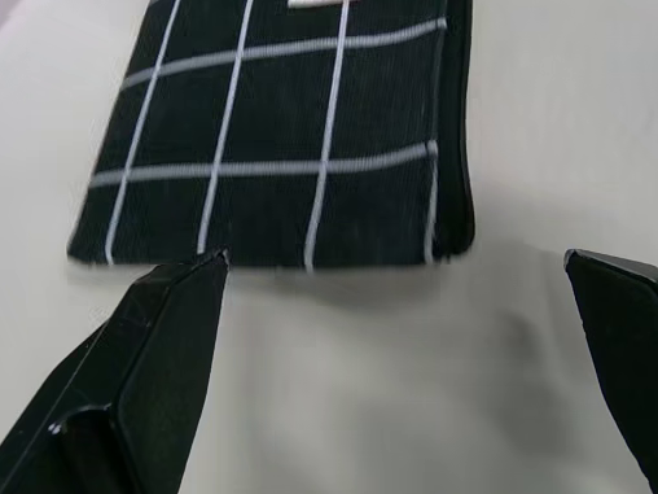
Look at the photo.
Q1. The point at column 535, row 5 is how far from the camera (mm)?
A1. 145mm

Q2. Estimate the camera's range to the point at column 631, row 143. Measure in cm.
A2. 12.2cm

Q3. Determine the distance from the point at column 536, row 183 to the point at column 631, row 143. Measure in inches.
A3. 1.0in

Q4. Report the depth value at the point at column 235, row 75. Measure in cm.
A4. 16.2cm

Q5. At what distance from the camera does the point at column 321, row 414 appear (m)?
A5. 0.127m

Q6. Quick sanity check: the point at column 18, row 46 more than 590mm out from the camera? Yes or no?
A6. No

